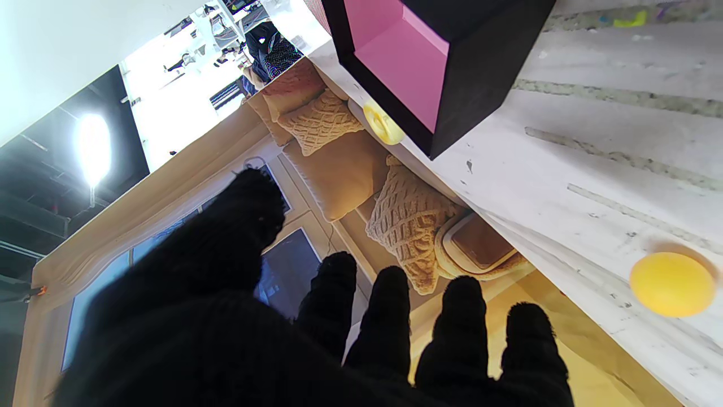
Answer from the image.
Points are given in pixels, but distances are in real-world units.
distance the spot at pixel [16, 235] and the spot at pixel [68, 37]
Around 2.964 meters.

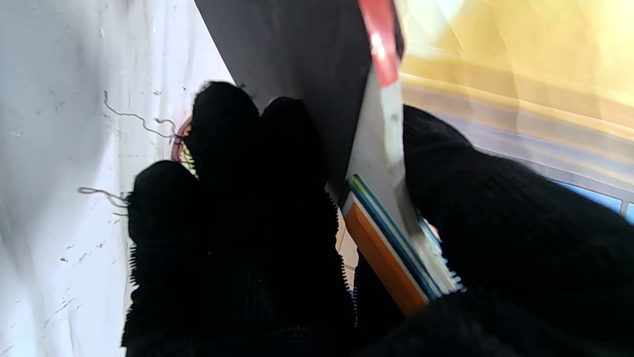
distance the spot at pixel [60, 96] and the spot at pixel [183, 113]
Around 0.139 meters.

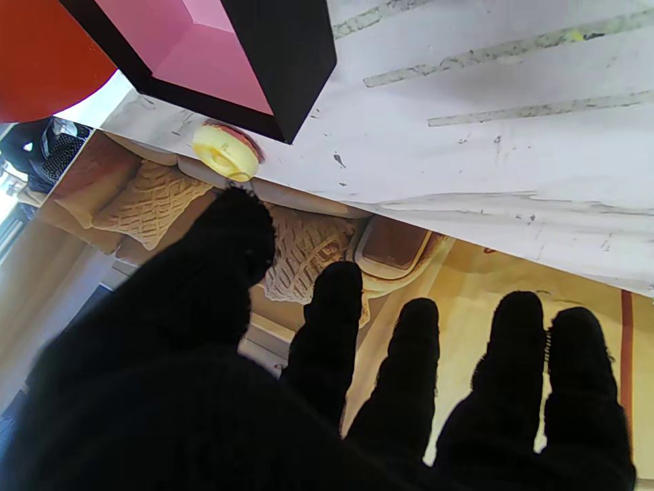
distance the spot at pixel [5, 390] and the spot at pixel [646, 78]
Around 1.023 meters.

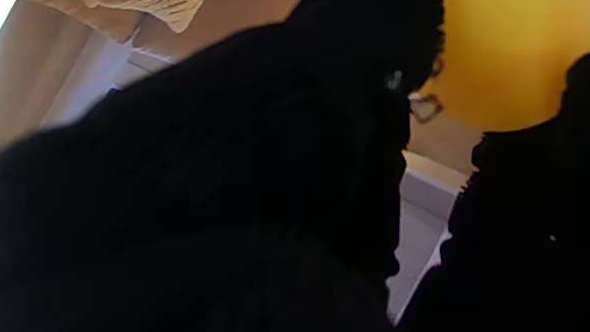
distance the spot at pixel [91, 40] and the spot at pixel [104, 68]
Around 0.071 meters.

